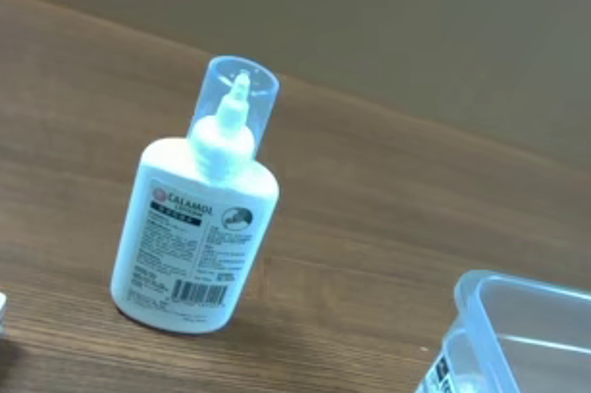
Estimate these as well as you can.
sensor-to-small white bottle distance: 10.4 in.
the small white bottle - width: 2.4 in.
